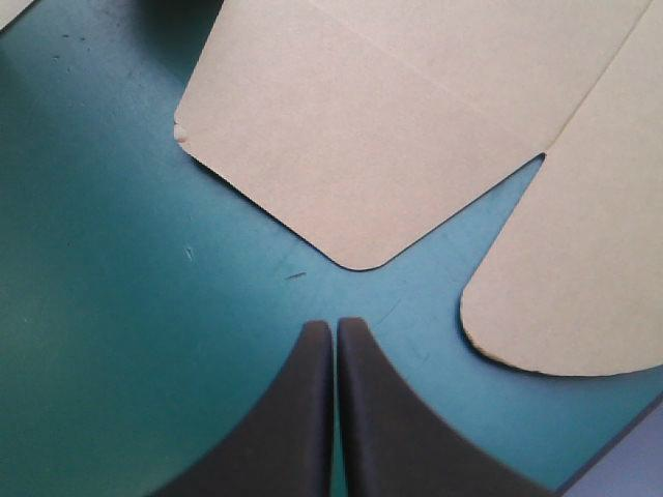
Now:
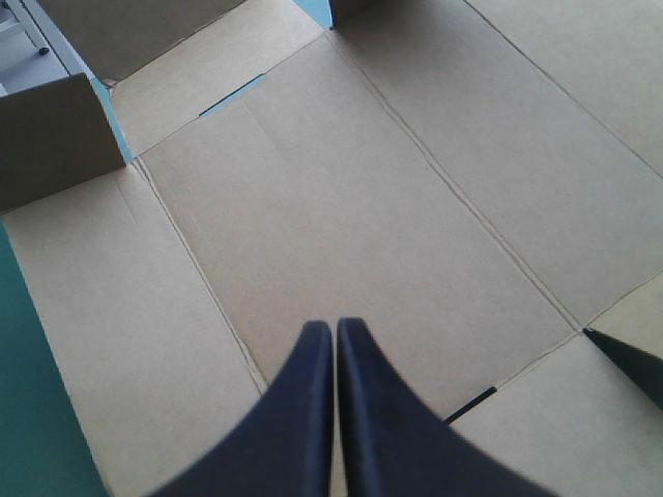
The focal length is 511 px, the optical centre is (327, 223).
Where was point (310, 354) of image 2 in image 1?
on the gripper
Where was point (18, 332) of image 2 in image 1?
out of view
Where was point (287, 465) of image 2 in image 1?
on the gripper
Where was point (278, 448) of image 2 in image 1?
on the gripper
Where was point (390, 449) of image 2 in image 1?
on the gripper
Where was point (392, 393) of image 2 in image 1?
on the gripper
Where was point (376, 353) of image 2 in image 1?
on the gripper
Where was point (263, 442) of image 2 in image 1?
on the gripper
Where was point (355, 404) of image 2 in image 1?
on the gripper
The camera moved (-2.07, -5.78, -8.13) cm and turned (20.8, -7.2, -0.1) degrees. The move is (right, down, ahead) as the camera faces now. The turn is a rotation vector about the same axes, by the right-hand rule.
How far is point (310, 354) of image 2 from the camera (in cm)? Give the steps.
Same point in image 1: it moves with the camera, so can't triangulate
Depth by eye ≈ 9.8 cm
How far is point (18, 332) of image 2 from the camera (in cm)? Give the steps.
Same point in image 1: out of view, so can't triangulate
Depth by eye ≈ 42.5 cm
